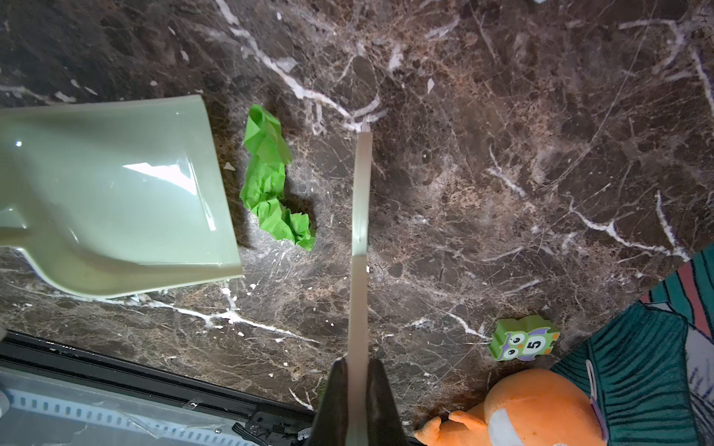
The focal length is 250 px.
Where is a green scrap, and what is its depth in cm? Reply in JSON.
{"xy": [286, 225], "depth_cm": 20.3}
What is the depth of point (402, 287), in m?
0.266
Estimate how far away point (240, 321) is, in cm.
27.0
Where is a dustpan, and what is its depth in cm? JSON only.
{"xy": [115, 217], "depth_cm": 18.4}
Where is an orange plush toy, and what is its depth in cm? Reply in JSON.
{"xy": [534, 411], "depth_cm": 27.8}
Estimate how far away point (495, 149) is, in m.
0.208
